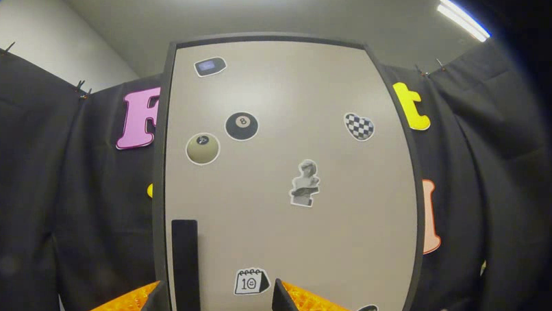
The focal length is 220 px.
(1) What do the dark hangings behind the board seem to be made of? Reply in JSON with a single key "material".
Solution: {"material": "fabric"}
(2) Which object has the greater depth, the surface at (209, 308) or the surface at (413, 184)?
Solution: surface at (413, 184)
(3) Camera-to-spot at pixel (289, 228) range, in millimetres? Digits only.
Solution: 255
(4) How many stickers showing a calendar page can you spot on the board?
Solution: There is one calendar sticker on the board.
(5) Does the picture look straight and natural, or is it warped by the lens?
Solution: It looks warped, with the edges of the board visibly bowed as through a wide-angle lens.
